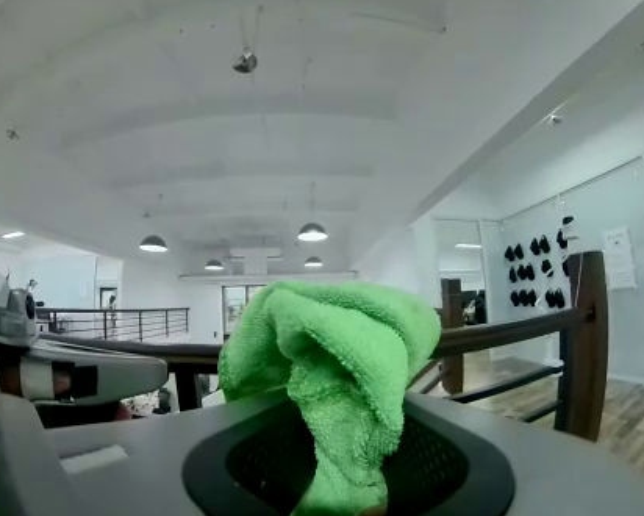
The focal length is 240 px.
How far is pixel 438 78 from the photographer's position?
5.834 ft

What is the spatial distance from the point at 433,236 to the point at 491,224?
1.244m

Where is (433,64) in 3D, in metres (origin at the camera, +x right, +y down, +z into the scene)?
(1.026, -1.939, 1.812)

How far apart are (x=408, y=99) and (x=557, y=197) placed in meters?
2.333

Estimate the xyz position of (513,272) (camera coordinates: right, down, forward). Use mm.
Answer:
(2990, 201, 2980)

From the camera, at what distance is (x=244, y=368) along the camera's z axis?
0.365ft

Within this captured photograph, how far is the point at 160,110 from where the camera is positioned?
8.449ft

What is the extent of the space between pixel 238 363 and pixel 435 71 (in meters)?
2.759

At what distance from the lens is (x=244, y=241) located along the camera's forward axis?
6234 millimetres

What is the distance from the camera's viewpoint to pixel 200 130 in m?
3.036

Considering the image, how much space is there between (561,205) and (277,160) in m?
4.215

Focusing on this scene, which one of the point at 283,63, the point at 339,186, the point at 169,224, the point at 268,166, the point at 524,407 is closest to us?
the point at 524,407

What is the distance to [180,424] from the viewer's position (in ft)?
0.181

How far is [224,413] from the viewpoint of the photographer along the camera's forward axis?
70 millimetres

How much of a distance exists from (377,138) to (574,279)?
3.208 metres

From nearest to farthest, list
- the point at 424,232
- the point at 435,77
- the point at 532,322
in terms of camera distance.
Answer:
the point at 532,322, the point at 435,77, the point at 424,232

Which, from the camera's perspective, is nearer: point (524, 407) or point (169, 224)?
point (524, 407)

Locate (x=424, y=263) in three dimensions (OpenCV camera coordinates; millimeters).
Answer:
(1379, 64, 2991)

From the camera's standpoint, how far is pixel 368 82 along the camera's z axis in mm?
2406

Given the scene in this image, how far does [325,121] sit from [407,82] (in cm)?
116.7

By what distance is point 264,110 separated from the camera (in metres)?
2.814

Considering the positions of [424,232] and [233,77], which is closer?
[233,77]

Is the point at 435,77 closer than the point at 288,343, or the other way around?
the point at 288,343
